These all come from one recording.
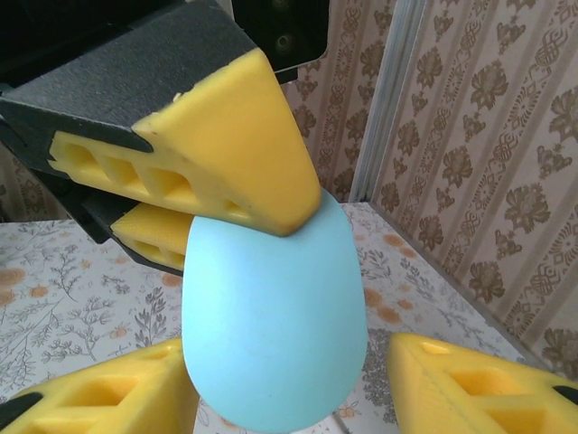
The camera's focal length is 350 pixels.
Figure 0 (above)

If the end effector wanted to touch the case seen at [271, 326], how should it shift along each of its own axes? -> Left: 0.005m, up: 0.022m, back: 0.015m
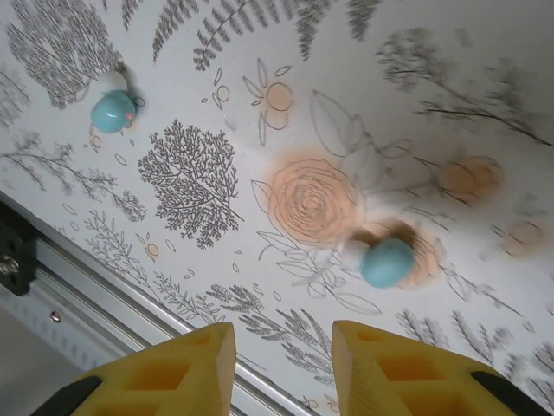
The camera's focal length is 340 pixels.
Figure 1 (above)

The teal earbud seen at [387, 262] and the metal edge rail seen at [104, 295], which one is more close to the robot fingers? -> The teal earbud
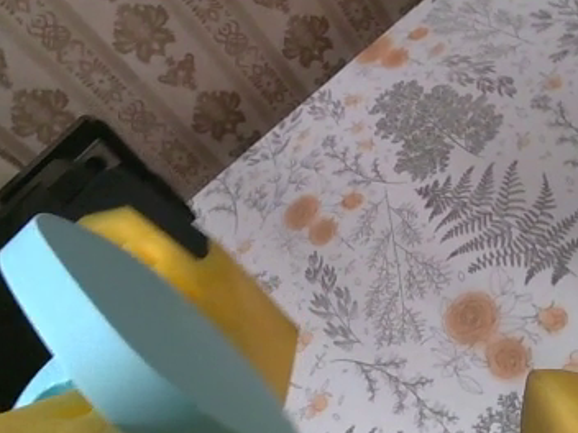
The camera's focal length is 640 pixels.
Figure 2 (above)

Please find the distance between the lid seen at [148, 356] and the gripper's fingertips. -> Approx. 0.030m
